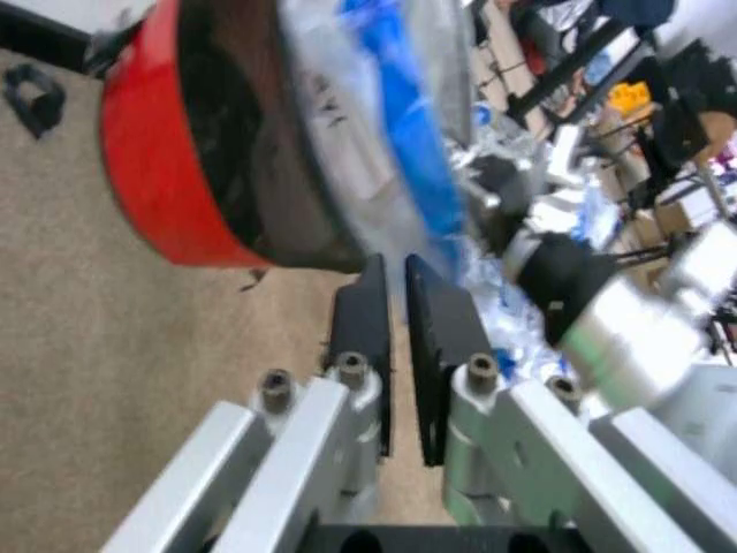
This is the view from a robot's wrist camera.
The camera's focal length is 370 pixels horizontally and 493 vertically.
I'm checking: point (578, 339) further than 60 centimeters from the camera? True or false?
false

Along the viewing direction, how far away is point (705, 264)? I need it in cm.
approx. 35.4 centimeters

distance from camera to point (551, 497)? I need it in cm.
approx. 6.4 centimeters

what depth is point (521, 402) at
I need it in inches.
approx. 2.8 inches

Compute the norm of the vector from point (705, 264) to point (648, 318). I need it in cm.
approx. 17.4 centimeters

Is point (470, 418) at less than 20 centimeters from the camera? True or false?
true

